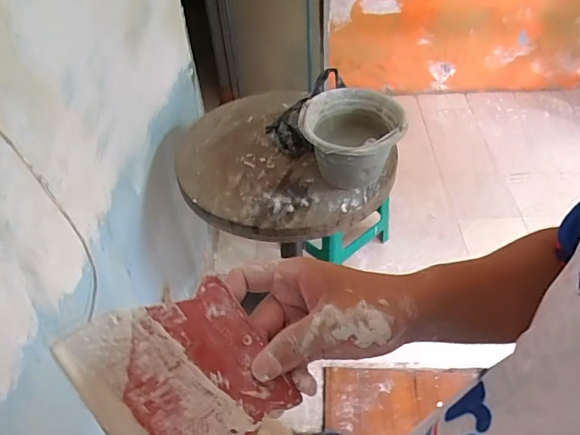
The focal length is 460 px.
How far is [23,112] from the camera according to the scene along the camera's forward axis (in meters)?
0.75

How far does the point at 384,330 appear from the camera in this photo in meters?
0.30

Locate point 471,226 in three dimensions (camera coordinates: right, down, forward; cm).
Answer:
(81.3, 4.2, 199.8)

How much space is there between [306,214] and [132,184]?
45.6cm

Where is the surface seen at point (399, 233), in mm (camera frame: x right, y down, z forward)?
(467, 70, 1909)

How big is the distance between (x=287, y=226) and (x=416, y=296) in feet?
2.43

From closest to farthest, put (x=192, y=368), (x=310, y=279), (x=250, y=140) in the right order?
1. (x=192, y=368)
2. (x=310, y=279)
3. (x=250, y=140)

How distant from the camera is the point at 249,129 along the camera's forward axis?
4.517 ft

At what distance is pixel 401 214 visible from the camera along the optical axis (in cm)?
193.1

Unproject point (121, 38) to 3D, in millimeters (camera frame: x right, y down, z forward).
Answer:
(-501, -534, 1425)

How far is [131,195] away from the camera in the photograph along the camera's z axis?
3.887ft

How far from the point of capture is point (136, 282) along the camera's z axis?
129.4 centimetres

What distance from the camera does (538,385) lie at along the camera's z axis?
9.32 inches

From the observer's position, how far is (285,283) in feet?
1.04

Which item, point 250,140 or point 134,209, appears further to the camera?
point 250,140

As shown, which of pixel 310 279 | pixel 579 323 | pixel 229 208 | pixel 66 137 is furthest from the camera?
pixel 229 208

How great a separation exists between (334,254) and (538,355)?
63.12 inches

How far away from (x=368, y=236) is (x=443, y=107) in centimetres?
131.5

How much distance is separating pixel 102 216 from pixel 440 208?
58.50 inches

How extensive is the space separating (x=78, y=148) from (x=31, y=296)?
12.18 inches

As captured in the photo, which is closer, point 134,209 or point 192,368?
point 192,368

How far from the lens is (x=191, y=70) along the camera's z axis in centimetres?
182.8
